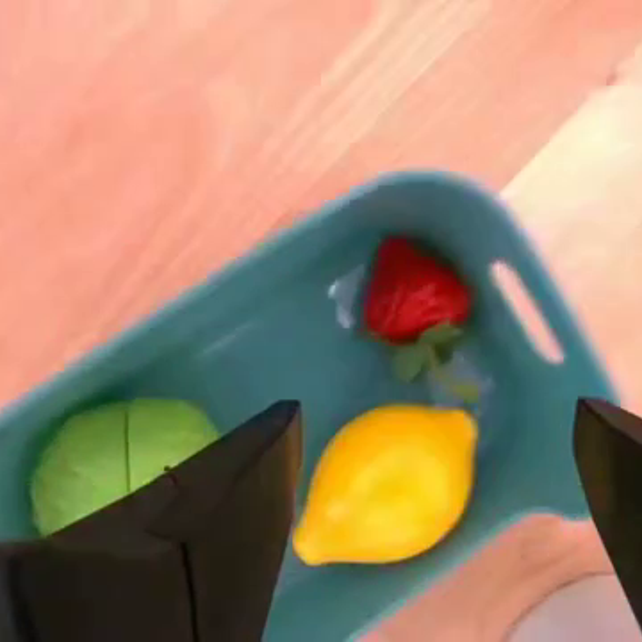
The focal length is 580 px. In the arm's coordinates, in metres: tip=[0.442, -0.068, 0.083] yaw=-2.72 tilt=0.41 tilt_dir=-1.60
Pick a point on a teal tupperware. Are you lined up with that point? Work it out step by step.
Teal tupperware: at (257, 339)
Where the gripper would land: (366, 382)
Error right in the image ≈ -0.035 m
Error up in the image ≈ 0.014 m
Image right, in the arm's axes = (cos(yaw), sin(yaw)) = (cos(-2.72), sin(-2.72)) = (-0.912, -0.409)
Image up, in the arm's axes = (-sin(yaw), cos(yaw)) = (0.409, -0.912)
Move = error right × image right + error up × image up = -0.035 × (-0.912, -0.409) + 0.014 × (0.409, -0.912) = (0.038, 0.002) m
New position = tip + move = (0.442, -0.068) + (0.038, 0.002) = (0.480, -0.066) m
Distance to move = √(0.038² + 0.002²) = 0.038 m
Lined up (within 0.02 m)? 0.038 ≥ 0.02, so no
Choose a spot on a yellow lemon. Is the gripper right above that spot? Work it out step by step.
Yellow lemon: at (391, 484)
Where the gripper would land: (366, 382)
Error right in the image ≈ 0.001 m
Error up in the image ≈ -0.025 m
Image right, in the arm's axes = (cos(yaw), sin(yaw)) = (cos(-2.72), sin(-2.72)) = (-0.912, -0.409)
Image up, in the arm's axes = (-sin(yaw), cos(yaw)) = (0.409, -0.912)
Move = error right × image right + error up × image up = 0.001 × (-0.912, -0.409) + (-0.025) × (0.409, -0.912) = (-0.011, 0.022) m
New position = tip + move = (0.442, -0.068) + (-0.011, 0.022) = (0.431, -0.046) m
Distance to move = √((-0.011)² + 0.022²) = 0.025 m
Lined up (within 0.02 m)? 0.025 ≥ 0.02, so no
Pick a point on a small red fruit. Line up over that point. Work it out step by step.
Small red fruit: at (419, 300)
Where the gripper would land: (366, 382)
Error right in the image ≈ 0.011 m
Error up in the image ≈ 0.026 m
Image right, in the arm's axes = (cos(yaw), sin(yaw)) = (cos(-2.72), sin(-2.72)) = (-0.912, -0.409)
Image up, in the arm's axes = (-sin(yaw), cos(yaw)) = (0.409, -0.912)
Move = error right × image right + error up × image up = 0.011 × (-0.912, -0.409) + 0.026 × (0.409, -0.912) = (0.001, -0.028) m
New position = tip + move = (0.442, -0.068) + (0.001, -0.028) = (0.443, -0.096) m
Distance to move = √(0.001² + (-0.028)²) = 0.028 m
Lined up before moving (within 0.02 m)? 0.028 ≥ 0.02, so no
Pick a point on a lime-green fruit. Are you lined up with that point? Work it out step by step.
Lime-green fruit: at (122, 439)
Where the gripper would land: (366, 382)
Error right in the image ≈ -0.070 m
Error up in the image ≈ -0.011 m
Image right, in the arm's axes = (cos(yaw), sin(yaw)) = (cos(-2.72), sin(-2.72)) = (-0.912, -0.409)
Image up, in the arm's axes = (-sin(yaw), cos(yaw)) = (0.409, -0.912)
Move = error right × image right + error up × image up = -0.070 × (-0.912, -0.409) + (-0.011) × (0.409, -0.912) = (0.059, 0.039) m
New position = tip + move = (0.442, -0.068) + (0.059, 0.039) = (0.501, -0.029) m
Distance to move = √(0.059² + 0.039²) = 0.071 m
Lined up (within 0.02 m)? 0.071 ≥ 0.02, so no
